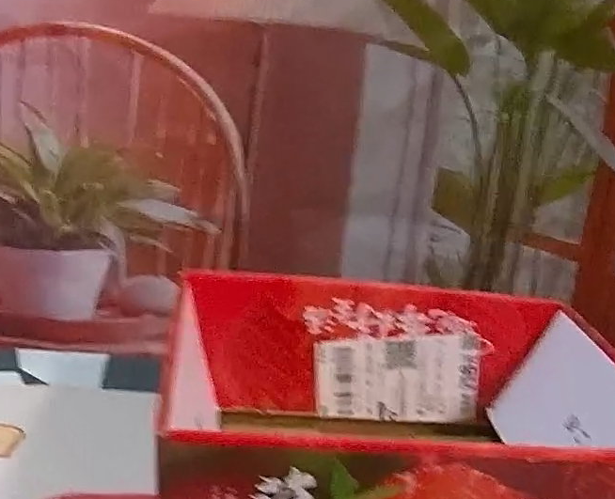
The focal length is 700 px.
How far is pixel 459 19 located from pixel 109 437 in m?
0.551

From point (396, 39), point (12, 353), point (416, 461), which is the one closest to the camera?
point (416, 461)

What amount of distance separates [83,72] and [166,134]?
0.113 m

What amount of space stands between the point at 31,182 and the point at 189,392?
1.447 feet

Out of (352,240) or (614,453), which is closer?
(614,453)

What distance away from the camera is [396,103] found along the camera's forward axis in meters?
0.750

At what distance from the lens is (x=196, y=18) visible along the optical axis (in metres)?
0.706

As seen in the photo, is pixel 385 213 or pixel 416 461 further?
pixel 385 213

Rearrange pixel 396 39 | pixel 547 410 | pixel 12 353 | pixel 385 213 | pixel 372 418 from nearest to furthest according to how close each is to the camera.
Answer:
pixel 547 410 < pixel 372 418 < pixel 12 353 < pixel 396 39 < pixel 385 213

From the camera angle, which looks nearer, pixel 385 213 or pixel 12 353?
pixel 12 353

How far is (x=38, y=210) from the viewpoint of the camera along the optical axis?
0.749 meters

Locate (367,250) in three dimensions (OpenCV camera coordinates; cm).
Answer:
(6.7, 0.0, 80.0)

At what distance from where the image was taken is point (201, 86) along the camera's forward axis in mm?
728

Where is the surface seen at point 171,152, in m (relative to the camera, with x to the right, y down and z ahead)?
(-0.143, -0.107, 0.746)

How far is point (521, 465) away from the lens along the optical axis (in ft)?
1.053

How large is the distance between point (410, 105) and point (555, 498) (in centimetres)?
50.7

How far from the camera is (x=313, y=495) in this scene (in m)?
0.315

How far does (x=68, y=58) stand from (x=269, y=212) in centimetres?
27.7

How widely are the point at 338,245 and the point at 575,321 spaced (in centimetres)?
32.5

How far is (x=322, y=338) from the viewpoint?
536 mm

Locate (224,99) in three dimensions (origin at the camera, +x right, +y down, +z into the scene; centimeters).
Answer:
(-8.4, -16.2, 73.4)

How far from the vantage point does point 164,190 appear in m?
0.757

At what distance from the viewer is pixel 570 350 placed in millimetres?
512
